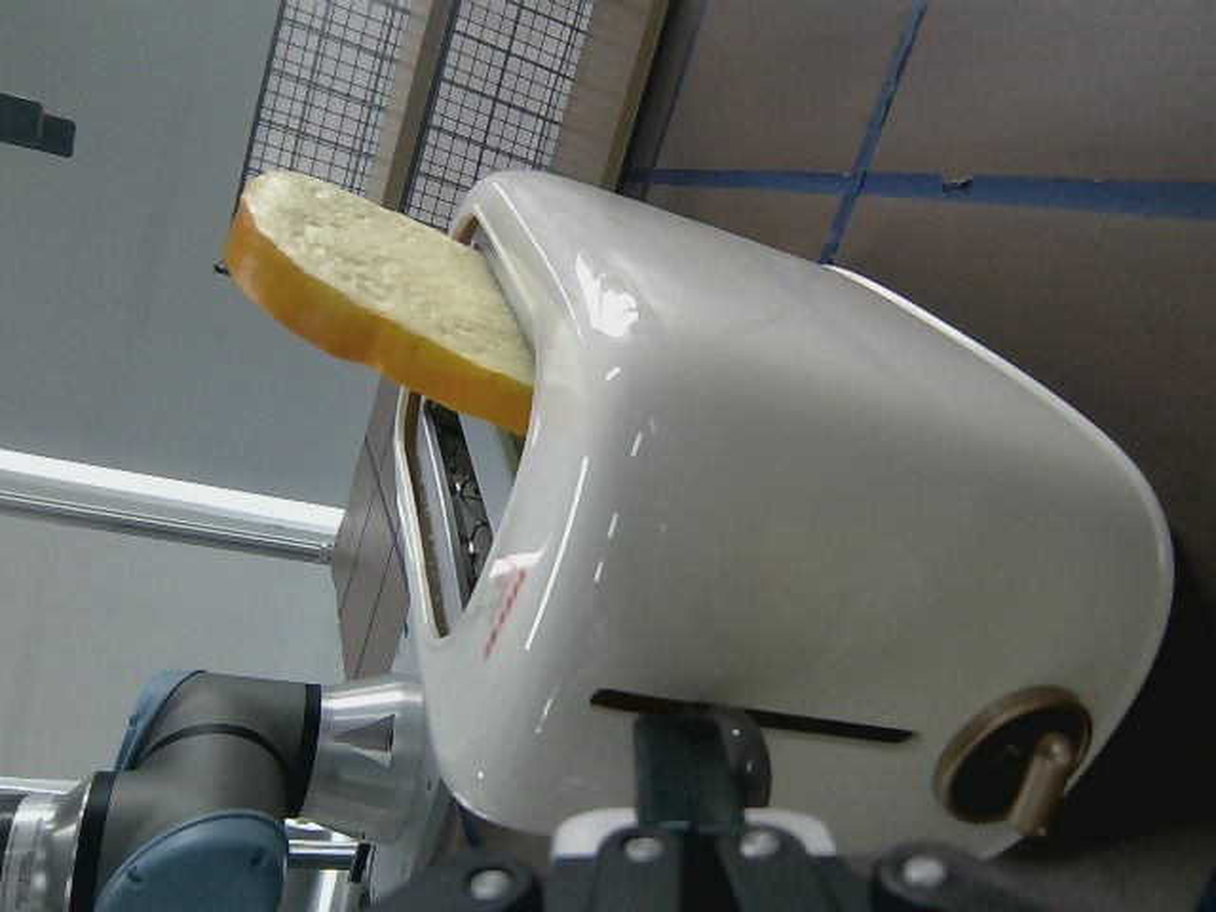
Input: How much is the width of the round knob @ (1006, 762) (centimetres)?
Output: About 2.7 cm.
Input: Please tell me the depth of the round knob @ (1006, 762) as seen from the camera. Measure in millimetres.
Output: About 197 mm.
